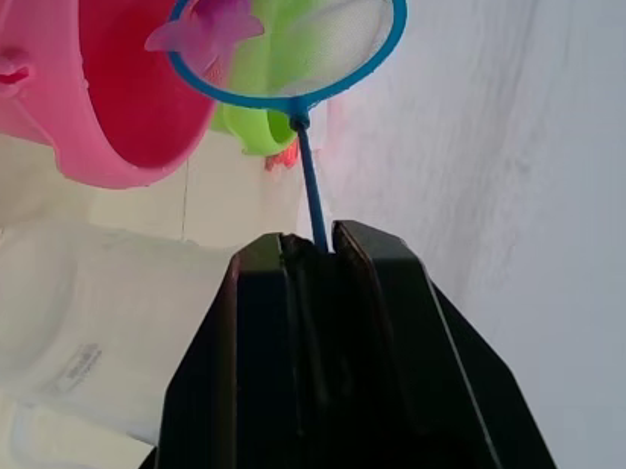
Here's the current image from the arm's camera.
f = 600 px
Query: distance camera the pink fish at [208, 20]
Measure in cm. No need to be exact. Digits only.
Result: 16
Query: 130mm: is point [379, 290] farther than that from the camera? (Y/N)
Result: N
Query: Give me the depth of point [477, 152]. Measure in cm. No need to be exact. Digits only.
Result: 70
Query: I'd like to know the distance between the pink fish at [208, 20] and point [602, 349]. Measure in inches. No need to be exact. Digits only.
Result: 25
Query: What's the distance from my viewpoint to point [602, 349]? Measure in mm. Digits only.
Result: 675
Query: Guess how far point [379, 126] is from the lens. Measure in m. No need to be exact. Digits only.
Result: 0.72
